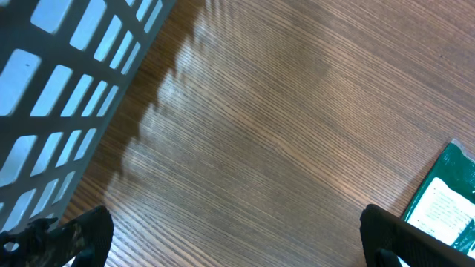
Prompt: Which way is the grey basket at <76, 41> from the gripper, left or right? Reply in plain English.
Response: Compared with the jaws, the grey basket at <76, 41> is off to the left.

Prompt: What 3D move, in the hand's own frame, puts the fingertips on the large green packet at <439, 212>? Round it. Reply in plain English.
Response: Using the gripper's own axes, the move from the fingertips to the large green packet at <439, 212> is 0.21 m to the right, 0.11 m down and 0.11 m forward.

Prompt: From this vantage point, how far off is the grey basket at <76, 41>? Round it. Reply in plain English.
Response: The z-distance from the camera to the grey basket at <76, 41> is 0.13 m.

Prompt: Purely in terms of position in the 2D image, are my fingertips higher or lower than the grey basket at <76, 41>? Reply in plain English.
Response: The fingertips are lower in the 2D image.

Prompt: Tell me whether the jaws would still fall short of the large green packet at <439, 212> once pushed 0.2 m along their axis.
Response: nope

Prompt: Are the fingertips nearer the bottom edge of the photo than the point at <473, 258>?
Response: Nope.

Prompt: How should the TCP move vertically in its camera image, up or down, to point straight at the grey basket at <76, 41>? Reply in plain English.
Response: In the camera picture, the vertical way to aim at the grey basket at <76, 41> is up.

